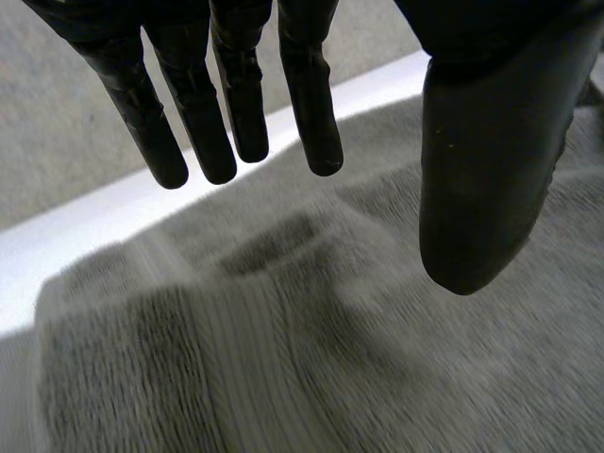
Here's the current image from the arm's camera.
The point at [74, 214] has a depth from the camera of 0.513 meters.
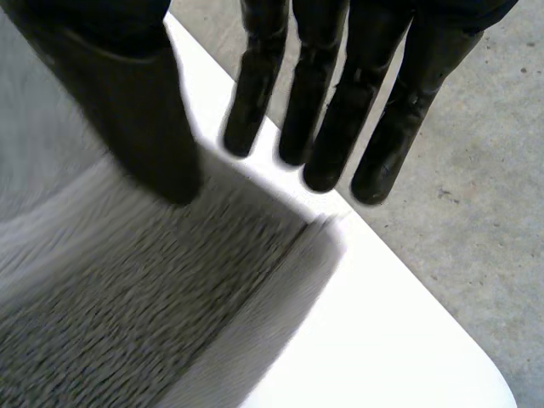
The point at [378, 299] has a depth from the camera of 0.398 meters.
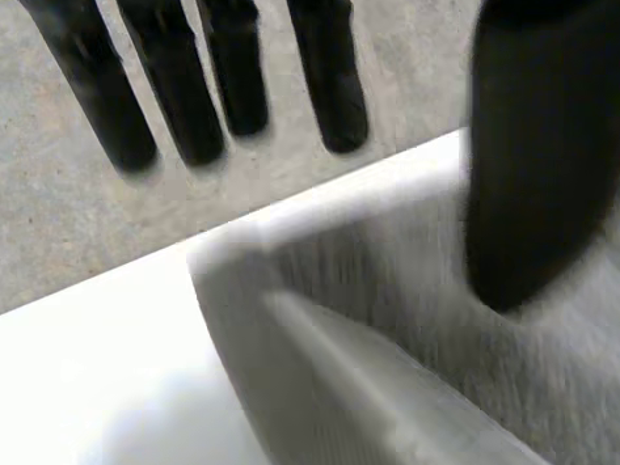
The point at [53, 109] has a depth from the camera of 0.442 meters.
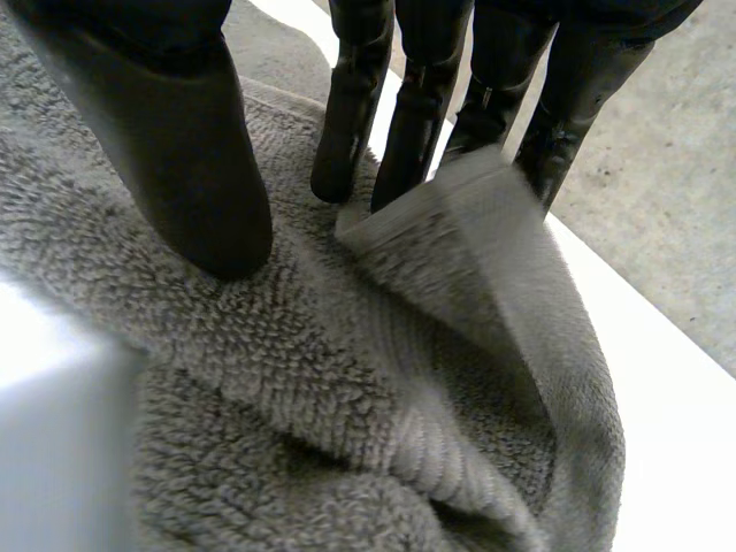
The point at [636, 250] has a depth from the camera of 0.539 meters.
